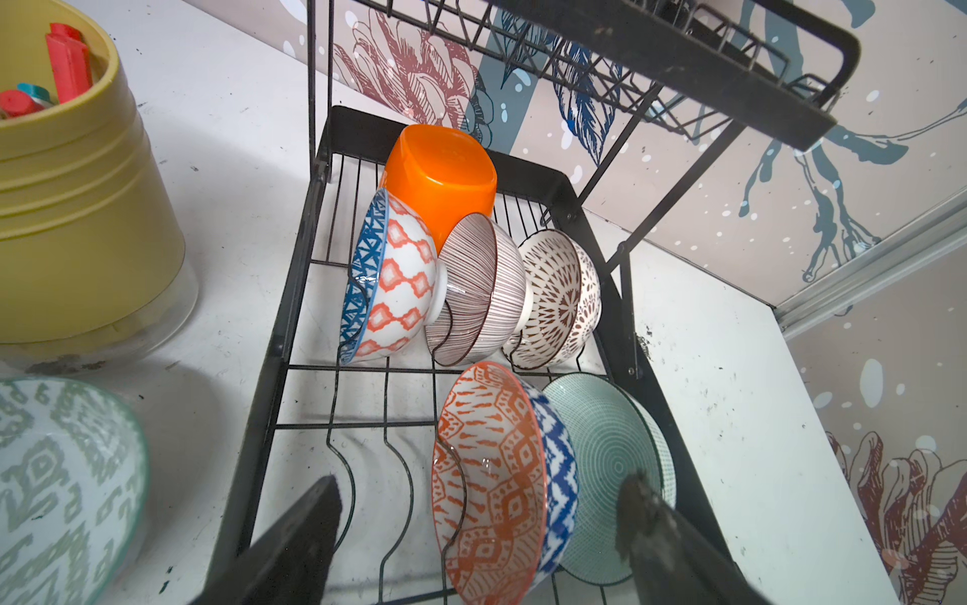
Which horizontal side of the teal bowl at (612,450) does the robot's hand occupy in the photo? Left.
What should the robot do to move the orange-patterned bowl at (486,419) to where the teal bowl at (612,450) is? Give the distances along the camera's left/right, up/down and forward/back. 0.079 m to the right / 0.009 m down / 0.029 m back.
